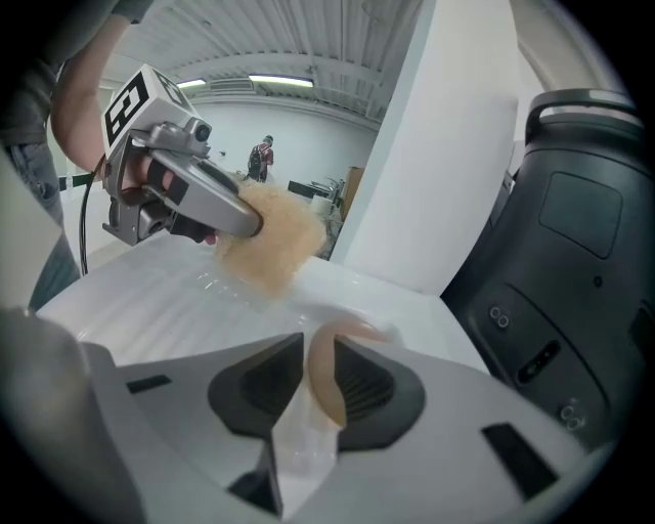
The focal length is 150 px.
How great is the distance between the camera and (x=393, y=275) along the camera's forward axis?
0.926 feet

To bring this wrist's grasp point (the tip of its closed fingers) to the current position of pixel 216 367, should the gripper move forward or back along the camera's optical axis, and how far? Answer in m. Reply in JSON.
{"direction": "back", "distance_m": 0.056}

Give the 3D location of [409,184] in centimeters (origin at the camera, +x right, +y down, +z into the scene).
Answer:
(14.3, -12.1, 20.8)

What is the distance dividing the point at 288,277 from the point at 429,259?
26.8 cm

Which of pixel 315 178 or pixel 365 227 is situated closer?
pixel 365 227

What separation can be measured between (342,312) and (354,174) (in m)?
1.282

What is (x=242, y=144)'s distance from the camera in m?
3.251

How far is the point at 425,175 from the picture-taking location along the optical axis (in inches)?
7.80

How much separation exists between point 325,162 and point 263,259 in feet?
12.644

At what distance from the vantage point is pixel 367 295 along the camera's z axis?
0.223 m

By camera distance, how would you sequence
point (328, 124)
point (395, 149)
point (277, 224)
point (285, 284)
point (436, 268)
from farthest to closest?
point (328, 124) > point (436, 268) > point (395, 149) > point (285, 284) > point (277, 224)

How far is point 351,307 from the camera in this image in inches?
7.99

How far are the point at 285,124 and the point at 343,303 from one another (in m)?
4.423

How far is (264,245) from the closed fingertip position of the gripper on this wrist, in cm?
8.0

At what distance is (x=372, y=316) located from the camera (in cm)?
20.1

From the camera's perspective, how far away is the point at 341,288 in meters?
0.222

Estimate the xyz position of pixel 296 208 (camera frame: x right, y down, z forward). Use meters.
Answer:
(-0.018, -0.043, 0.119)

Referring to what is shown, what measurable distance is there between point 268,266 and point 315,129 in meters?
4.163

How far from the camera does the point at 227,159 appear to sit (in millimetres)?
3469

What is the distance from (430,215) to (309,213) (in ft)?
0.735

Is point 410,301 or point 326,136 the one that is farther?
point 326,136

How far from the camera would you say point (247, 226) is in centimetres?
11.4

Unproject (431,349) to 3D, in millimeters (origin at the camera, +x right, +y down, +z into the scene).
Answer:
(146, 114, 158)

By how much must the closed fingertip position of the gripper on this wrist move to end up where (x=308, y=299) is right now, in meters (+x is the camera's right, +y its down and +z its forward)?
(-0.007, -0.002, 0.098)

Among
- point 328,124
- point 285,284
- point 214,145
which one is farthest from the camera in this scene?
point 214,145

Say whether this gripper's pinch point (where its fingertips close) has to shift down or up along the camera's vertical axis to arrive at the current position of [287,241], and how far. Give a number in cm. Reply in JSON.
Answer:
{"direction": "up", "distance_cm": 7.0}

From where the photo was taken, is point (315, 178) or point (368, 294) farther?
point (315, 178)
